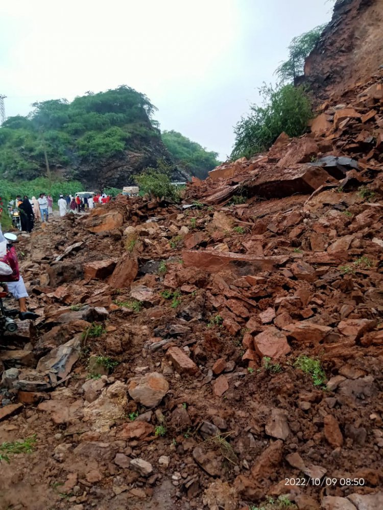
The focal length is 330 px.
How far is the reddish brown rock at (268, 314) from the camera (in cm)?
327.5
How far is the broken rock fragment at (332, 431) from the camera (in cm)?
205.3
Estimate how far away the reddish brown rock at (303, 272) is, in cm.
384.8
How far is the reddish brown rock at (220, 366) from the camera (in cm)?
286.1
